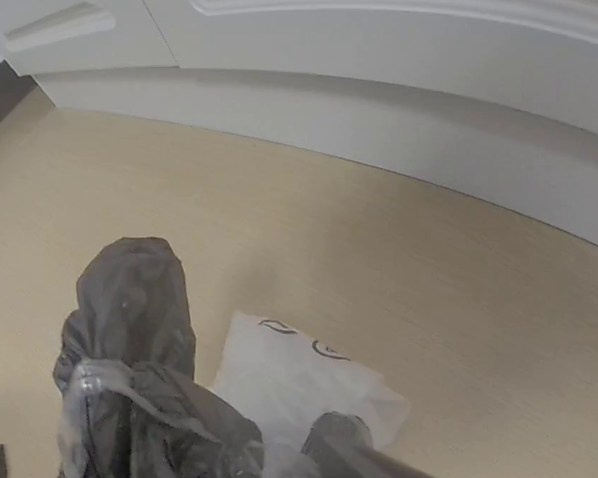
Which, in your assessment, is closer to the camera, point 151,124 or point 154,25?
point 154,25

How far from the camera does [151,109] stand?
0.396 metres

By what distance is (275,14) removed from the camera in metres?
0.199

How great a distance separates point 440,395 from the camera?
0.656 ft

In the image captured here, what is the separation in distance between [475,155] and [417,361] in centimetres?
12.6

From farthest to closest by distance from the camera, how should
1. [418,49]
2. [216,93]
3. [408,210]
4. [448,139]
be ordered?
[216,93] → [408,210] → [448,139] → [418,49]

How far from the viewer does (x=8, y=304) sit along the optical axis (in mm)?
289

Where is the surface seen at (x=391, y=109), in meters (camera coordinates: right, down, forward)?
(0.060, -0.080, 0.236)

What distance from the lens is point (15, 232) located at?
1.160ft

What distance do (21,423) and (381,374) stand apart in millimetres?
271

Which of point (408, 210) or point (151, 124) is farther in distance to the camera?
point (151, 124)

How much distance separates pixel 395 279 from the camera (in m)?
0.245

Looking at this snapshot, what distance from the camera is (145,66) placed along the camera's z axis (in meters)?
0.305

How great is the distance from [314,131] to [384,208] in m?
0.081

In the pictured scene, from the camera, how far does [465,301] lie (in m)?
0.229

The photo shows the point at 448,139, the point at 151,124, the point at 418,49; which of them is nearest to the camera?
the point at 418,49

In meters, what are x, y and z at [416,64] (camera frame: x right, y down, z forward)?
(0.064, -0.087, 0.188)

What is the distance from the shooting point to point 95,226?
329 mm

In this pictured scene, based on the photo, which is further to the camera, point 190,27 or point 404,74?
point 190,27

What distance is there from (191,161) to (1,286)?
0.252 meters

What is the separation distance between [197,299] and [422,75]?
7.89 inches

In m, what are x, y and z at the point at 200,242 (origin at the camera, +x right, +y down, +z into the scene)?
(-0.078, 0.002, 0.292)

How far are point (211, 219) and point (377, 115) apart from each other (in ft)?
0.497
